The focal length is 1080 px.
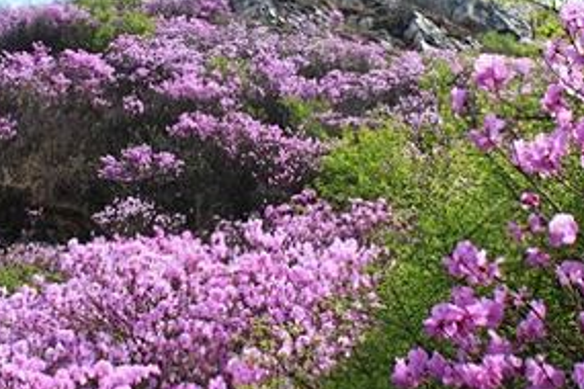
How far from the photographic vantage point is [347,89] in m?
13.2

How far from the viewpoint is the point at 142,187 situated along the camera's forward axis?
10.2 meters

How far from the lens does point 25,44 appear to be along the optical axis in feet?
49.1

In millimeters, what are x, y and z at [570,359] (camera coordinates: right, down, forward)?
(789, 464, 3124)

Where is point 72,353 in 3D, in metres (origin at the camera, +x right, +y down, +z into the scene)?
(-0.99, 0.71, 4.97)

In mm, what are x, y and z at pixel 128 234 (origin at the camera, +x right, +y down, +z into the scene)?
(-1402, 336, 9310)

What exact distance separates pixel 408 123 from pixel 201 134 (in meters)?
2.13

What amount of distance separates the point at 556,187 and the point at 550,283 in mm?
511

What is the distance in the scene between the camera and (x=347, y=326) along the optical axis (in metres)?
4.73

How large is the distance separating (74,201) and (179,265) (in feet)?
16.1

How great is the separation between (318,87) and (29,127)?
3540 millimetres

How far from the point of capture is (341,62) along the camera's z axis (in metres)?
15.0

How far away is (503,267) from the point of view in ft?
12.9

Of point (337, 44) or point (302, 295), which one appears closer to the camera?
point (302, 295)

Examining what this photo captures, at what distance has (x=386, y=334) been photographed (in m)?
4.11

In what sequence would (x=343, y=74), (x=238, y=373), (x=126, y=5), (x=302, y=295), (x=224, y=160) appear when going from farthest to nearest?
(x=126, y=5)
(x=343, y=74)
(x=224, y=160)
(x=302, y=295)
(x=238, y=373)

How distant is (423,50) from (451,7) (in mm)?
4382

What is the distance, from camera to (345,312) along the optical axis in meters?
4.75

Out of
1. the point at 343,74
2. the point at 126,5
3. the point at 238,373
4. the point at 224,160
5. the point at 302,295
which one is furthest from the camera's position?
the point at 126,5

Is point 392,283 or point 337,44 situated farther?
point 337,44

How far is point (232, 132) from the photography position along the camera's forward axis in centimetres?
1079

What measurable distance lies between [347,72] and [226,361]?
33.6 feet

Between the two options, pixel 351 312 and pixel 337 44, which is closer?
pixel 351 312
